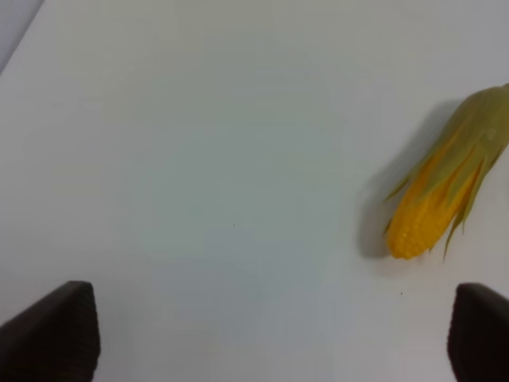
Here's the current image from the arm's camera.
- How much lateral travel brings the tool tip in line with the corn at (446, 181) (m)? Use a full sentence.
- The lateral offset of the corn at (446, 181) from the gripper fingertips is 0.137 metres right.
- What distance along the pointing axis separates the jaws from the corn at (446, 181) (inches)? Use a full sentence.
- For the fingertips to be even with the corn at (446, 181), the arm must advance 9.1 inches.
